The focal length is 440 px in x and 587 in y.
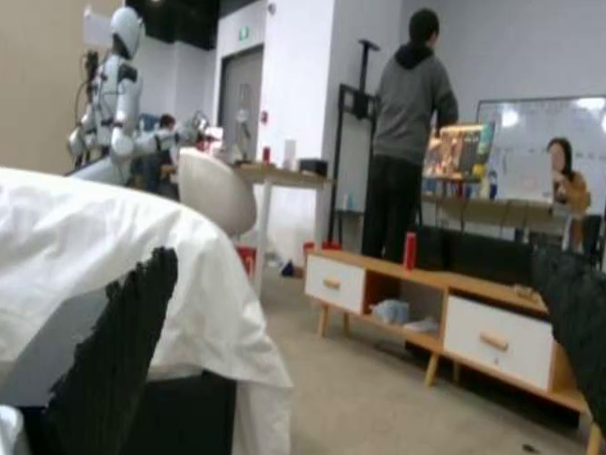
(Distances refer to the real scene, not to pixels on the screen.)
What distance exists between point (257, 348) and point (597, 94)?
14.053ft

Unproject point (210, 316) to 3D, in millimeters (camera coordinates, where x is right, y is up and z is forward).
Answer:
(-148, -107, 702)

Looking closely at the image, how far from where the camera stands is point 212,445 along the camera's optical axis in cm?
72.9

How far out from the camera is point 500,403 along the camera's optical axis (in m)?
1.792

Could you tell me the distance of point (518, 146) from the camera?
4269 millimetres

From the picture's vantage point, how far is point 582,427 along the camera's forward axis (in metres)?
1.659

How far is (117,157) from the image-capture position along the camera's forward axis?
2.278 meters

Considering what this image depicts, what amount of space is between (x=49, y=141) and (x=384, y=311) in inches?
105.12

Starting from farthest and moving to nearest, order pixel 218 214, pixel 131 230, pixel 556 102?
pixel 556 102
pixel 218 214
pixel 131 230

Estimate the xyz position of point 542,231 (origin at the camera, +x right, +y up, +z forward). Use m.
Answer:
(1.731, -0.017, 3.080)

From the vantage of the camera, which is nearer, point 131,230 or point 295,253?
point 131,230

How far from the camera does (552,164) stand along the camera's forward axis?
2658 mm

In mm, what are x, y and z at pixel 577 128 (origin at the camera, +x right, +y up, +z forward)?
(2486, 674, 3877)

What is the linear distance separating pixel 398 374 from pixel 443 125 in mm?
1509

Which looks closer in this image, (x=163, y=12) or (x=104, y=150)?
(x=104, y=150)

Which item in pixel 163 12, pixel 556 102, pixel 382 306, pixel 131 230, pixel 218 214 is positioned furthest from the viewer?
pixel 163 12

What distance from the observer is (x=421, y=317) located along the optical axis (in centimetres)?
206.7

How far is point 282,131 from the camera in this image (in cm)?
470.8

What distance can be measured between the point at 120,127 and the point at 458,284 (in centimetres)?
176.1

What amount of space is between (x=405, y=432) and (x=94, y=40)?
3136mm

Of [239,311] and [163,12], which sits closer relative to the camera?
[239,311]

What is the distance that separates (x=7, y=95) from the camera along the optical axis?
10.373 feet

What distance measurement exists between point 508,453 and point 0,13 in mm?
3653
